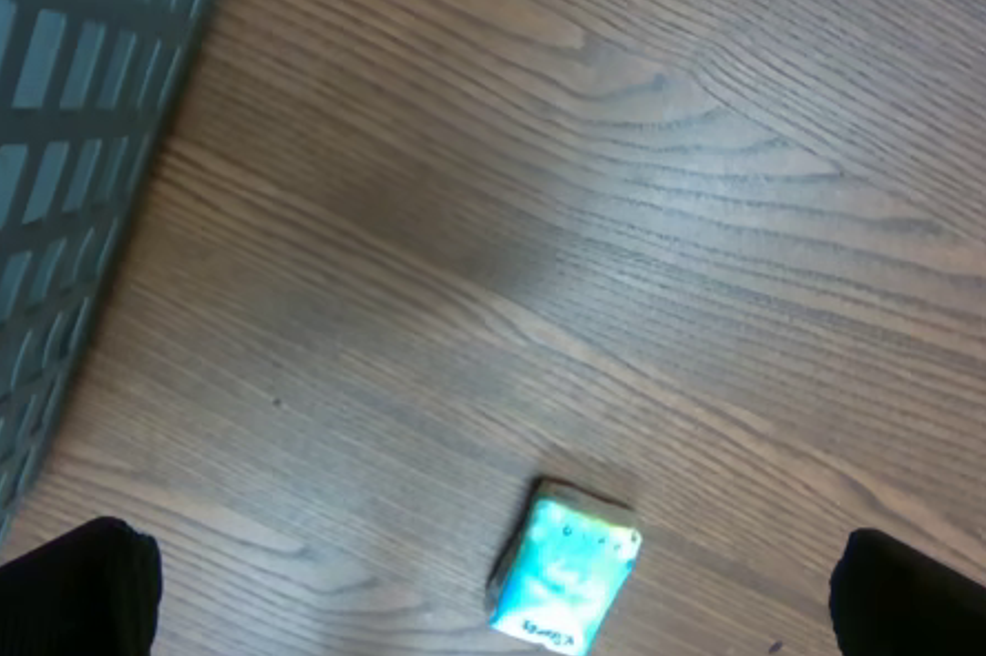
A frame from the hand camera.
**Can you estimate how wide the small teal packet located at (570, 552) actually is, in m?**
approximately 0.054 metres

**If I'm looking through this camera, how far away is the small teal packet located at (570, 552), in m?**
approximately 0.337 metres

